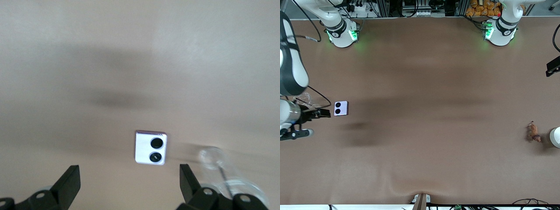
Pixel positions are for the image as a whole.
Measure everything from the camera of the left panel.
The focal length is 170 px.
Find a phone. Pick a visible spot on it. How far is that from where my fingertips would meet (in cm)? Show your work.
Where the fingertips would meet: at (130, 167), depth ≈ 16.4 cm
Phone: at (151, 147), depth ≈ 42.1 cm
Ahead = object depth − fingertip depth = 42.1 − 16.4 = 25.7 cm
Right of the fingertips ≈ 3.6 cm
Down from the fingertips ≈ 4.5 cm
Total distance = √(ahead² + right² + down²) = √(25.7² + 3.6² + 4.5²) = 26.3 cm
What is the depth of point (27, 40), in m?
0.38
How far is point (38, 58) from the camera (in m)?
0.39
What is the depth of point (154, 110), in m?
0.40
